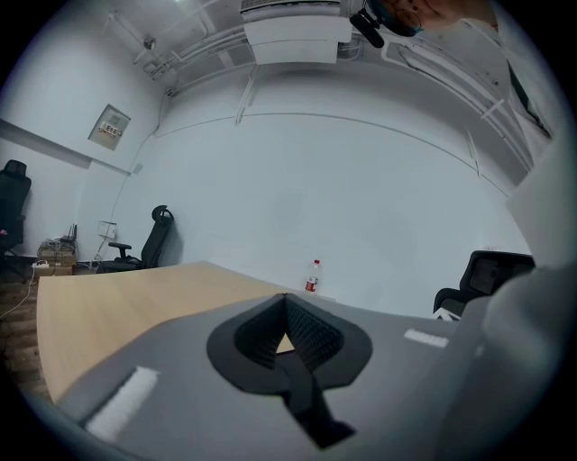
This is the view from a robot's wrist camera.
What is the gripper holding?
The gripper doesn't appear to be holding anything.

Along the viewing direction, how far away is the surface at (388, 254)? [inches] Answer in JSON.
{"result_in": 31.0}

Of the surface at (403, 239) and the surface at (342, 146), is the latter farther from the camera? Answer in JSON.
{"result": true}

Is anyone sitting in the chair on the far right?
No, it looks empty.

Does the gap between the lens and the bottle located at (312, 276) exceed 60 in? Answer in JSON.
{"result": false}

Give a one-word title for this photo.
Office

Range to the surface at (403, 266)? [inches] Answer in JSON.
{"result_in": 29.8}

